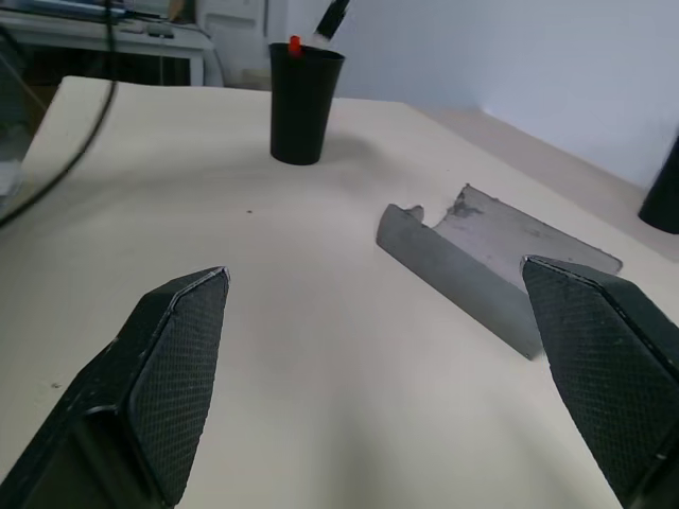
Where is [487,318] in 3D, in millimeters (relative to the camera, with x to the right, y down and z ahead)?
(105, 46, 286)

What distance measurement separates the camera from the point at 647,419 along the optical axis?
0.203 feet

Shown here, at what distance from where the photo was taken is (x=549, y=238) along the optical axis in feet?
1.13

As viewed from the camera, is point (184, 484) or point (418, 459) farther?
point (418, 459)

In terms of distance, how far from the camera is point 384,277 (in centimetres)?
31.8

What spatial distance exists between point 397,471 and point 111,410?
0.16m

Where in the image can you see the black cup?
(302,100)

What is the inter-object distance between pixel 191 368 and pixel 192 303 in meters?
0.01

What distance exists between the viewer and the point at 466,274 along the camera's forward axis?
295 millimetres

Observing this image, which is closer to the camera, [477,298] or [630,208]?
[477,298]

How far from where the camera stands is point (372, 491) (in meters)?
0.18

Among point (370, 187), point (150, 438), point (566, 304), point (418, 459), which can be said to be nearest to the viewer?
point (150, 438)

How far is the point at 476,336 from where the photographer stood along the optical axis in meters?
0.28

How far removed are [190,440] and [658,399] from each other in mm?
76

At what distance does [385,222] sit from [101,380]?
296 mm

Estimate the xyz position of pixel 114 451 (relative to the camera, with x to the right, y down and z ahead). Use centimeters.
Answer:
(-3.1, 2.8, 5.7)

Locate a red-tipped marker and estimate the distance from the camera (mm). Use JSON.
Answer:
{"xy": [294, 46], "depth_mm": 395}

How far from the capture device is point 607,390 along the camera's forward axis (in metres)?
0.07

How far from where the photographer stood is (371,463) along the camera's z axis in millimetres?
187
